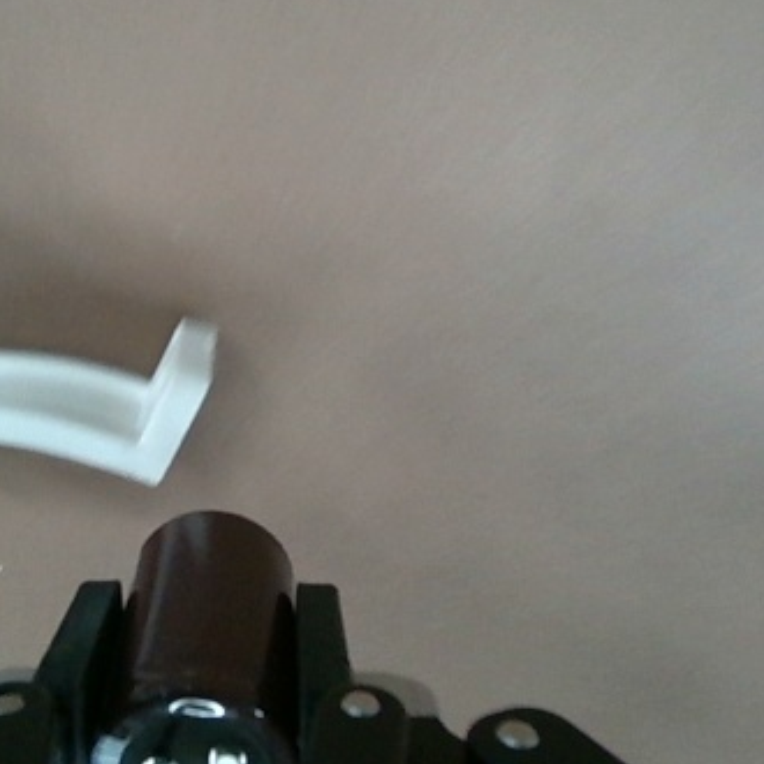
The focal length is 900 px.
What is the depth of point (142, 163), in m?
0.176
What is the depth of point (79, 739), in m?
0.127
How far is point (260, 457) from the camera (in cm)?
19.8
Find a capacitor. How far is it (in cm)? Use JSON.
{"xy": [209, 610], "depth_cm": 13.8}
